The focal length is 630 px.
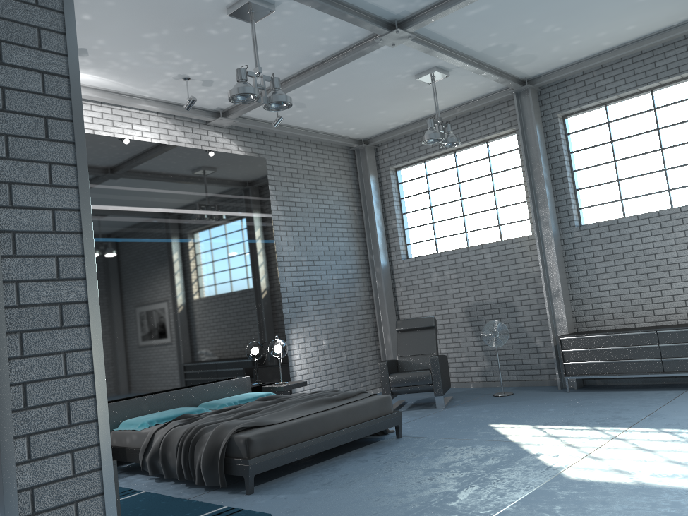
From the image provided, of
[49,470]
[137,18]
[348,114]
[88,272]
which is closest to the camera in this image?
[49,470]

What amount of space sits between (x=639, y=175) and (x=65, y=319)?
7.39 m

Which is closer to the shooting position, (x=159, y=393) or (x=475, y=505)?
(x=475, y=505)

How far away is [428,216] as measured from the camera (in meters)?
9.75

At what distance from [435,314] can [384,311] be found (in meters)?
0.82

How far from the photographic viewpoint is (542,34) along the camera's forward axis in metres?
6.80

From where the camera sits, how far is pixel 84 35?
220 inches

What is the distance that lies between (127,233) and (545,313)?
17.5 feet

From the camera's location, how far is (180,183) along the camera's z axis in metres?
7.44

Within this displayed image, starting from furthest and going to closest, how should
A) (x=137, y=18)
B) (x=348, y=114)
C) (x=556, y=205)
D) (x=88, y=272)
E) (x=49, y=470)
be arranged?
(x=348, y=114) > (x=556, y=205) > (x=137, y=18) > (x=88, y=272) > (x=49, y=470)

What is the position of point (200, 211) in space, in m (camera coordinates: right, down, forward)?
(-1.74, -0.57, 7.60)

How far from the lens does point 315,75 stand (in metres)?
6.84

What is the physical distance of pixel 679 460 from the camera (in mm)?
4218

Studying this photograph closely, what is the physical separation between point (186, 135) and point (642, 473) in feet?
20.2

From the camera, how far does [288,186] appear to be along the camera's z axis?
8.98 m

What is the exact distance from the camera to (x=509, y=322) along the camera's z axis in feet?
28.3

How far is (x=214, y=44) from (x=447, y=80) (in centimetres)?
309

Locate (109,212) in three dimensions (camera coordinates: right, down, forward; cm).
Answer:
(-252, -49, 672)

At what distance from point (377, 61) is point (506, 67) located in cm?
174

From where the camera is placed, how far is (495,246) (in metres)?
8.77

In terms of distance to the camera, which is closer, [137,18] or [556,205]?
[137,18]

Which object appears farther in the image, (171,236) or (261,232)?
(261,232)

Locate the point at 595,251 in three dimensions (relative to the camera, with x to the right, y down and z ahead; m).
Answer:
(3.15, -0.08, 7.83)
